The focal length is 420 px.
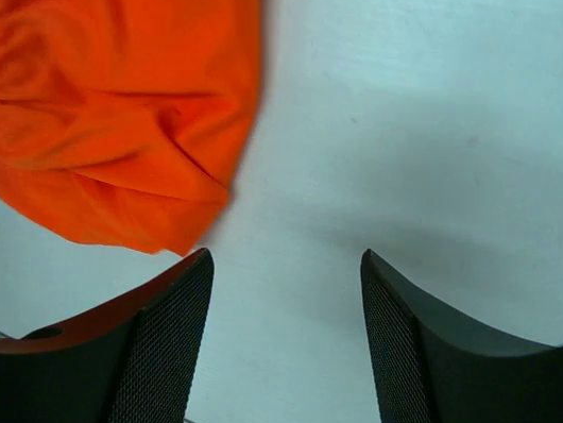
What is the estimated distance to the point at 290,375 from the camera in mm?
320

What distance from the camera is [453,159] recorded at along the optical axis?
0.726 ft

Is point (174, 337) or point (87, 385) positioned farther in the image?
point (174, 337)

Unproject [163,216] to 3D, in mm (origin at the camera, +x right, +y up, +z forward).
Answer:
(-77, -3, 277)

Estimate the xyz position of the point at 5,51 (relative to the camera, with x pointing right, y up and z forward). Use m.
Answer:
(-0.176, 0.102, 0.273)

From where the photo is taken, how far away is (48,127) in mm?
285

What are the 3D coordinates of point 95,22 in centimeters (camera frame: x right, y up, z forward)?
(-11.2, 11.4, 25.5)

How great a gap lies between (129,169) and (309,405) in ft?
0.72

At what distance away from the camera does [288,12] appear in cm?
23.2

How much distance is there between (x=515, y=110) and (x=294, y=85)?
120 millimetres

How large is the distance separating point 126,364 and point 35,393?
2.7cm

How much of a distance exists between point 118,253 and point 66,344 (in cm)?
30.1

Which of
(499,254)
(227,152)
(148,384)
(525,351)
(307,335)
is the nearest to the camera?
(525,351)

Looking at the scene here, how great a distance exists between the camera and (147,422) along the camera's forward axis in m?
0.09

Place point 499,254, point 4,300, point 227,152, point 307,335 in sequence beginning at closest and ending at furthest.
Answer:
point 499,254 → point 227,152 → point 307,335 → point 4,300

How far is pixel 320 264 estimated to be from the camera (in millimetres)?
276

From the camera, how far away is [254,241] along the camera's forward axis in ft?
0.96

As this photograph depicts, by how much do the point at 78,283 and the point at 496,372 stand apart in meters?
0.40

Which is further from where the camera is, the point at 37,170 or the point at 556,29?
the point at 37,170

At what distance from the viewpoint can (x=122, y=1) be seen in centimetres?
24.7

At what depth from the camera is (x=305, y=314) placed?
0.967 ft

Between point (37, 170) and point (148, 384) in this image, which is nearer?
point (148, 384)

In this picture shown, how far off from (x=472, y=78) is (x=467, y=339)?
172mm
